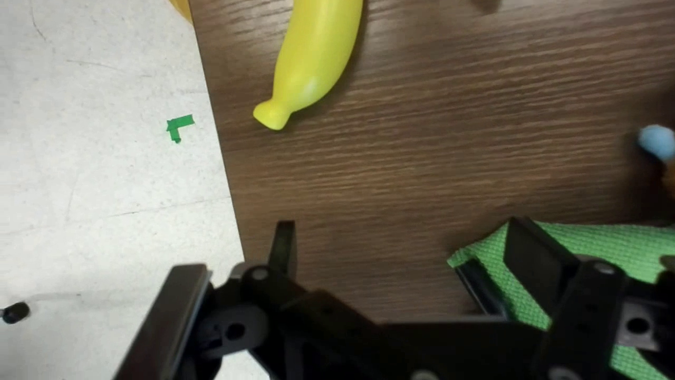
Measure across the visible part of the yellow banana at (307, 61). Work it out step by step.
Real size ~ 3.2 cm
Edge pixels: (279, 51), (342, 73)
Size in pixels = sqrt((342 - 279)**2 + (73 - 51)**2) = 67 px
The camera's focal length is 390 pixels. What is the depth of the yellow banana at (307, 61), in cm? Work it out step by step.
Depth = focal length * real size / size in pixels = 390 * 3.2 / 67 = 18.6 cm
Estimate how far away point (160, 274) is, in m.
1.075
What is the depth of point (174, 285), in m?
0.105
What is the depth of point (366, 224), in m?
0.210
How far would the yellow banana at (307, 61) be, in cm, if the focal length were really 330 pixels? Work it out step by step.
Depth = focal length * real size / size in pixels = 330 * 3.2 / 67 = 15.8 cm
